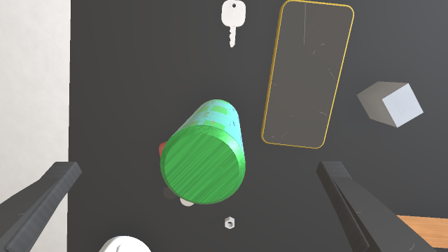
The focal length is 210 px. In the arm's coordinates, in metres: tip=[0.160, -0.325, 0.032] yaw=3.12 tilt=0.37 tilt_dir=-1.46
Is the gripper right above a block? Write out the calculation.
Block: pixel (390, 103)
Where the gripper would land: (206, 146)
Offset right in the image ≈ 0.167 m
Offset up in the image ≈ 0.015 m
Image right, in the arm's axes = (cos(yaw), sin(yaw)) = (cos(3.12), sin(3.12)) = (-1.000, 0.022)
Image up, in the arm's axes = (-sin(yaw), cos(yaw)) = (-0.022, -1.000)
Move = offset right * image right + offset up * image up = 0.167 * (-1.000, 0.022) + 0.015 * (-0.022, -1.000) = (-0.167, -0.011) m
New position = tip + move = (0.160, -0.325) + (-0.167, -0.011) = (-0.007, -0.336) m
Length of the move = sqrt((-0.167)^2 + (-0.011)^2) = 0.167 m
Lined up (within 0.02 m)? 0.167 >= 0.02, so no
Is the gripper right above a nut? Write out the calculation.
Nut: pixel (230, 225)
Where the gripper would land: (206, 146)
Offset right in the image ≈ 0.014 m
Offset up in the image ≈ -0.162 m
Image right, in the arm's axes = (cos(yaw), sin(yaw)) = (cos(3.12), sin(3.12)) = (-1.000, 0.022)
Image up, in the arm's axes = (-sin(yaw), cos(yaw)) = (-0.022, -1.000)
Move = offset right * image right + offset up * image up = 0.014 * (-1.000, 0.022) + (-0.162) * (-0.022, -1.000) = (-0.010, 0.162) m
New position = tip + move = (0.160, -0.325) + (-0.010, 0.162) = (0.150, -0.163) m
Length of the move = sqrt((-0.010)^2 + 0.162^2) = 0.162 m
Lined up (within 0.02 m)? 0.162 >= 0.02, so no
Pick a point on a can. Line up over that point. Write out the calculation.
Can: pixel (206, 155)
Where the gripper would land: (206, 146)
Offset right in the image ≈ 0.000 m
Offset up in the image ≈ -0.006 m
Image right, in the arm's axes = (cos(yaw), sin(yaw)) = (cos(3.12), sin(3.12)) = (-1.000, 0.022)
Image up, in the arm's axes = (-sin(yaw), cos(yaw)) = (-0.022, -1.000)
Move = offset right * image right + offset up * image up = 0.000 * (-1.000, 0.022) + (-0.006) * (-0.022, -1.000) = (0.000, 0.006) m
New position = tip + move = (0.160, -0.325) + (0.000, 0.006) = (0.160, -0.319) m
Length of the move = sqrt(0.000^2 + 0.006^2) = 0.006 m
Lined up to begin with (within 0.02 m)? 0.006 < 0.02, so yes
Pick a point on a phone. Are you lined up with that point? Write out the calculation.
Phone: pixel (305, 72)
Where the gripper would land: (206, 146)
Offset right in the image ≈ 0.095 m
Offset up in the image ≈ 0.043 m
Image right, in the arm's axes = (cos(yaw), sin(yaw)) = (cos(3.12), sin(3.12)) = (-1.000, 0.022)
Image up, in the arm's axes = (-sin(yaw), cos(yaw)) = (-0.022, -1.000)
Move = offset right * image right + offset up * image up = 0.095 * (-1.000, 0.022) + 0.043 * (-0.022, -1.000) = (-0.096, -0.041) m
New position = tip + move = (0.160, -0.325) + (-0.096, -0.041) = (0.064, -0.366) m
Length of the move = sqrt((-0.096)^2 + (-0.041)^2) = 0.104 m
Lined up (within 0.02 m)? 0.104 >= 0.02, so no
